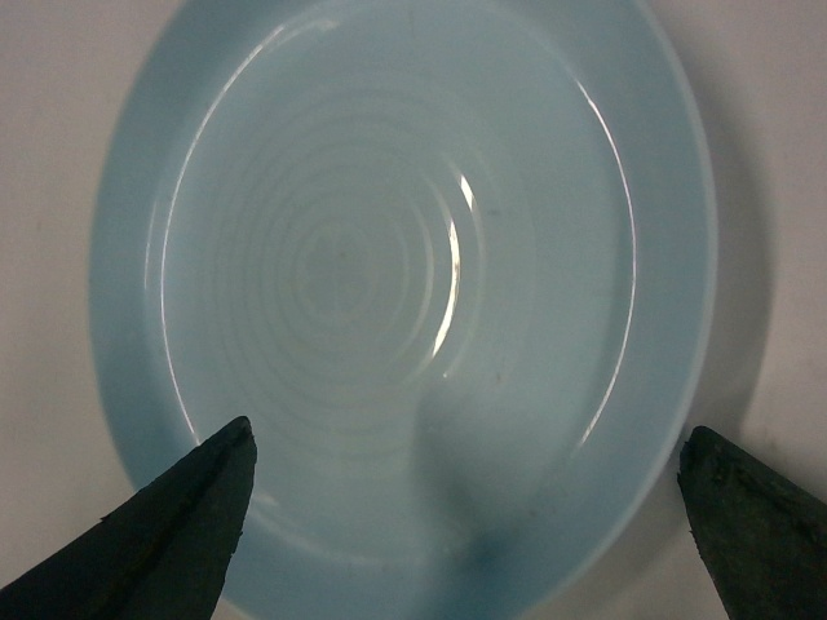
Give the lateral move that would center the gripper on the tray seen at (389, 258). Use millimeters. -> left 18 mm
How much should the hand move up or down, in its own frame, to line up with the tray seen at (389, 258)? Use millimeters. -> up 18 mm
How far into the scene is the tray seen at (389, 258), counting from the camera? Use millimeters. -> 131 mm
